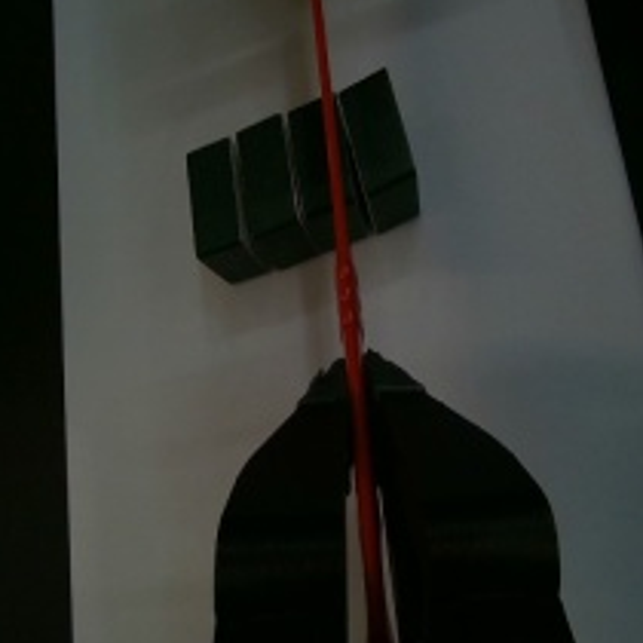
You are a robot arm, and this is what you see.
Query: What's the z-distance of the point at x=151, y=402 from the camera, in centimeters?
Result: I'd estimate 23.9 centimeters.
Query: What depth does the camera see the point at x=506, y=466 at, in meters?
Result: The depth is 0.081 meters.
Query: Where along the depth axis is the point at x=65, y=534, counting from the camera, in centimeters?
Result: That's 24.1 centimeters.
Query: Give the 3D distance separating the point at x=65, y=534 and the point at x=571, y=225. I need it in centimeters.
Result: The distance is about 26.3 centimeters.
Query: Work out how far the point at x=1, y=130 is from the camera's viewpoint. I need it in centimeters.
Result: 29.3 centimeters from the camera.
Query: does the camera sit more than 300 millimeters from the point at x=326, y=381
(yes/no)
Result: no
